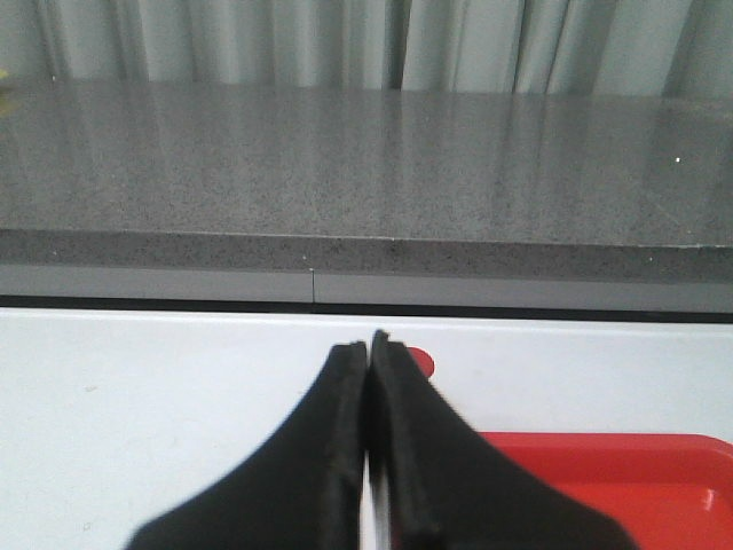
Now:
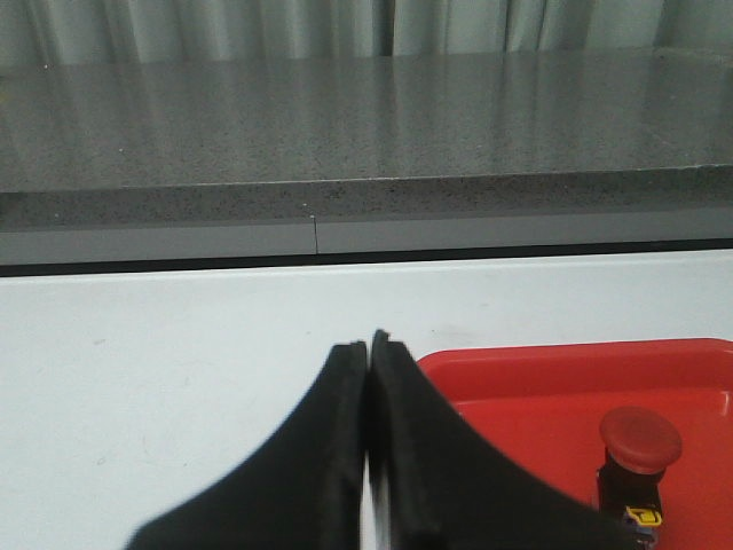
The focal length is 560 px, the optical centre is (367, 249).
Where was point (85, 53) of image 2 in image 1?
[94, 67]
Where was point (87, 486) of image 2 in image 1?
out of view
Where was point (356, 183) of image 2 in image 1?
[357, 241]
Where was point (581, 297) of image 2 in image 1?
[575, 371]
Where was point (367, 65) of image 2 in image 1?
[375, 100]
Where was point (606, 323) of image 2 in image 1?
[599, 403]
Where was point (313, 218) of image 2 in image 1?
[311, 270]
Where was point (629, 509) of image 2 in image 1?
out of view
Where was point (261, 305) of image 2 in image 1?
[254, 358]
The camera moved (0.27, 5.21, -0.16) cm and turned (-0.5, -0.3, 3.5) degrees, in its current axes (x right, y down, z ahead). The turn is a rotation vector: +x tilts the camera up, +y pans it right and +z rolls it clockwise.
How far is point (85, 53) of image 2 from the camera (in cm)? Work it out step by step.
Match in image 1: (94, 67)
Lens distortion: small
With the camera's turn undone = (94, 67) rotated by (0.5, 0.3, -3.5) degrees = (86, 79)
Shift in y = 79 - 53 = 26 px
Pixels from centre = 79 - 249 = -170 px
Depth = (focal length * move down - pixels from centre * move ahead) / shift = (560 * 5.21 - (-170) * (-0.16)) / 26 = (2917.6 - 27.2) / 26 = 2890.4 / 26 = 111.2 cm
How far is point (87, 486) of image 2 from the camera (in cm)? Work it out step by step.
Match in image 1: out of view, so can't triangulate
Depth by eye: about 36.3 cm
